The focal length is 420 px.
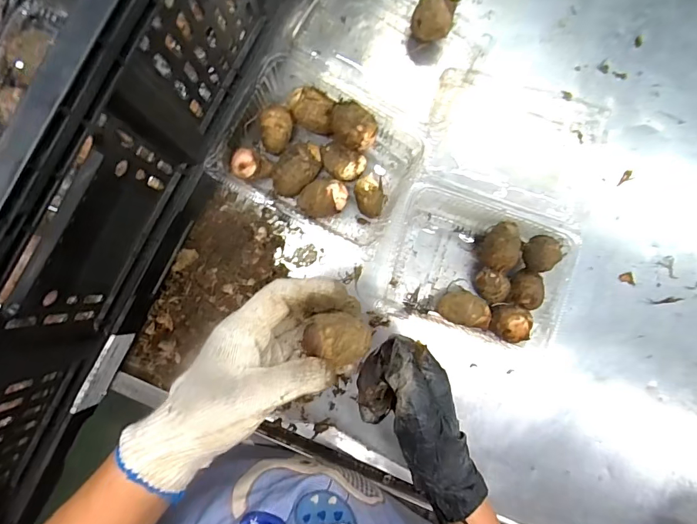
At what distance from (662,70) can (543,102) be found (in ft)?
0.43

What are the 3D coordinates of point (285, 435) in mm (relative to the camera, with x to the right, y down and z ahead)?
(-66, 182, 433)

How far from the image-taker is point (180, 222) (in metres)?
0.39

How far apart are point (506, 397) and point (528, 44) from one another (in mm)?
372

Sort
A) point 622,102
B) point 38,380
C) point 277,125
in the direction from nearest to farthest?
point 38,380 < point 277,125 < point 622,102

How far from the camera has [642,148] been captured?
45.0cm

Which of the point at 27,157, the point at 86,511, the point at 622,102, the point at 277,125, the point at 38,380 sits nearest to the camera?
the point at 27,157

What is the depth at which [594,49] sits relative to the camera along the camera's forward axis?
1.473 ft

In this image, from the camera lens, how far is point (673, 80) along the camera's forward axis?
0.45 metres

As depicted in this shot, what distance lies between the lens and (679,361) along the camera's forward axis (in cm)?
44.8

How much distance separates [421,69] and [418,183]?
13.8cm

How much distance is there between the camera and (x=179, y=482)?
260 mm

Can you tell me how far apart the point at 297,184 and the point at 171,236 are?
12.4 cm

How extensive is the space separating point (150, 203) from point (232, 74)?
0.429ft

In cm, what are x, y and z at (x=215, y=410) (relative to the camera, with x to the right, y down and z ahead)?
(-7.7, 8.6, 24.1)

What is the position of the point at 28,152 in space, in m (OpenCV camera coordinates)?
(-0.145, -0.049, 0.198)

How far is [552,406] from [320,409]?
253mm

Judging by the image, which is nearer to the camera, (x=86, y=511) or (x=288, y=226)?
(x=86, y=511)

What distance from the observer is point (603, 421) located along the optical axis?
44.5cm

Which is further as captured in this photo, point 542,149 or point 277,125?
point 542,149

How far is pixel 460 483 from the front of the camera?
29.3 centimetres

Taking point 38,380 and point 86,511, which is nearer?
point 86,511

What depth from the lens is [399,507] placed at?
1.238 feet
